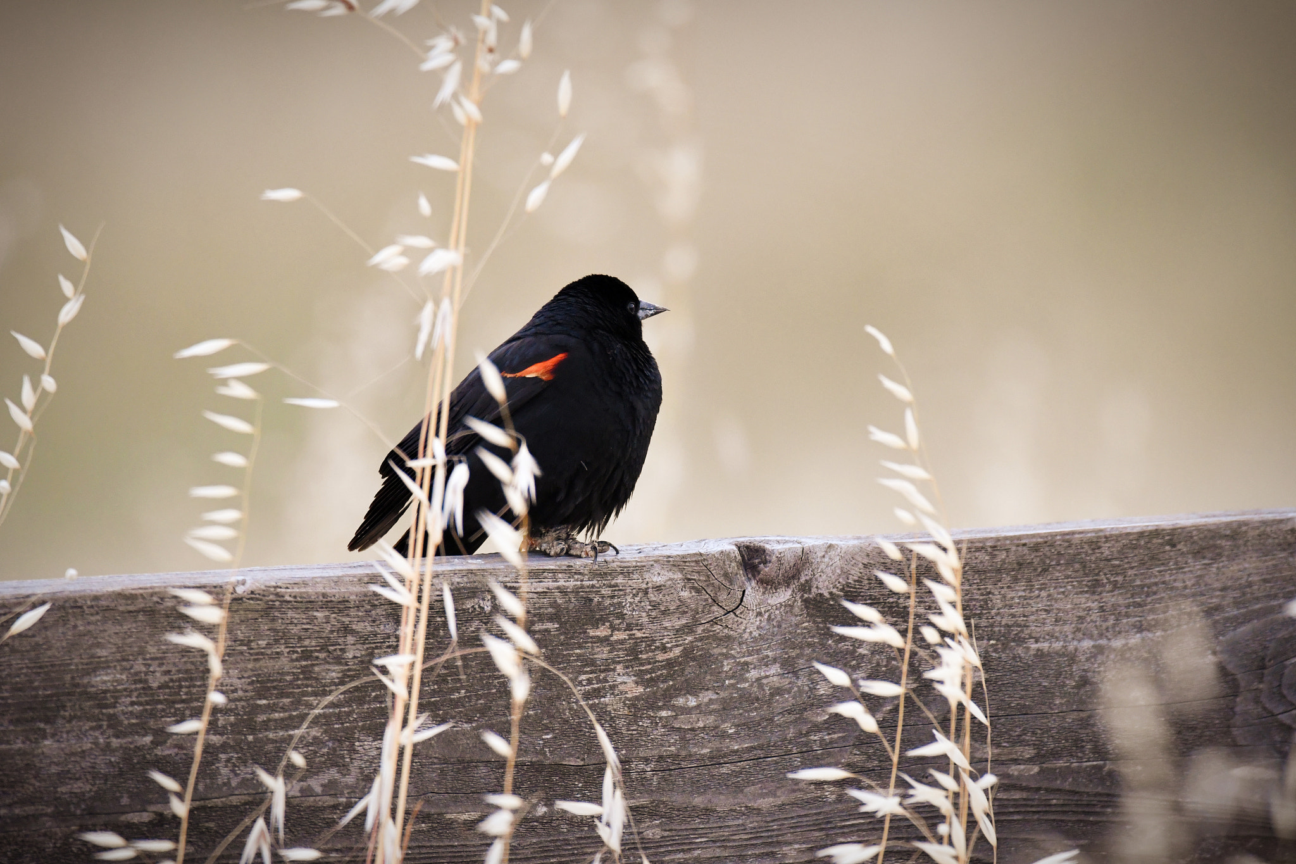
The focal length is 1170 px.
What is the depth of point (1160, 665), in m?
0.375
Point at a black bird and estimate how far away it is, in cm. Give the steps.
Position in the image: (555, 419)
Edge pixels: (405, 553), (659, 307)
Apparent span = √((659 - 405)² + (553 - 307)²) = 354 px
Real span ≈ 15.5 cm
Depth = focal length × real span / apparent span = 1170 × 15.5 / 354 = 51.2 cm
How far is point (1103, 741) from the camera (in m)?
0.368
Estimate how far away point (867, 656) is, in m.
0.358
